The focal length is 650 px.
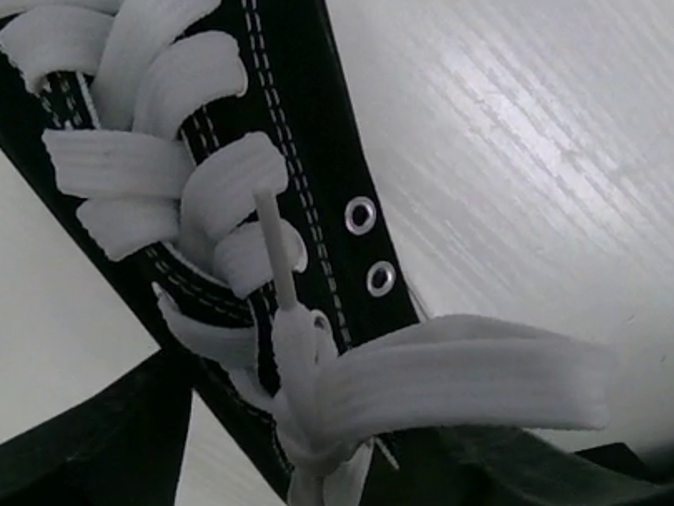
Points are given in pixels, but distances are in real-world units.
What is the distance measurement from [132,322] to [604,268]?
145 millimetres

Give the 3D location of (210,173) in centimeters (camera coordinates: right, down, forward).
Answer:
(-2.0, -1.2, 10.2)

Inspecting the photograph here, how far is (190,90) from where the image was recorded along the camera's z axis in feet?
0.349

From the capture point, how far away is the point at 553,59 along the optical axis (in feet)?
0.581

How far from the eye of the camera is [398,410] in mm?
89

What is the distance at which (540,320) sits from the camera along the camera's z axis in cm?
20.8

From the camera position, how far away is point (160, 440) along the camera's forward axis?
0.117m

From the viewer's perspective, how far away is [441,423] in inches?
3.37

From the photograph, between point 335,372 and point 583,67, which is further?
point 583,67

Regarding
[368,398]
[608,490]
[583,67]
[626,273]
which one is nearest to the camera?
[608,490]

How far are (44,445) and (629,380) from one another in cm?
19.5

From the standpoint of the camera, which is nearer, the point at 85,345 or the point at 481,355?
the point at 481,355

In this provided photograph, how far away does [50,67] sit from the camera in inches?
4.20

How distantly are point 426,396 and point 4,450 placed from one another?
58 millimetres

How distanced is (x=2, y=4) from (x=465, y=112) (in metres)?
0.115

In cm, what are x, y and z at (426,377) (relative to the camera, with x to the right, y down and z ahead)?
(1.2, 1.7, 8.7)

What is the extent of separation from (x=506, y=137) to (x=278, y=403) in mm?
111

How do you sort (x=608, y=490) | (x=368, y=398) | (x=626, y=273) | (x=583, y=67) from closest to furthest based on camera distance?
1. (x=608, y=490)
2. (x=368, y=398)
3. (x=583, y=67)
4. (x=626, y=273)

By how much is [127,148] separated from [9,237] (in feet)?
0.306

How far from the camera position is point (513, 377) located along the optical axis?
0.268 ft

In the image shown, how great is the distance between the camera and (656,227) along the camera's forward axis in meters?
0.200

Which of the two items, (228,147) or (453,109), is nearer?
(228,147)

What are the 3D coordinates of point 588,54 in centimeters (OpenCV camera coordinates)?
(6.7, -5.3, 17.8)
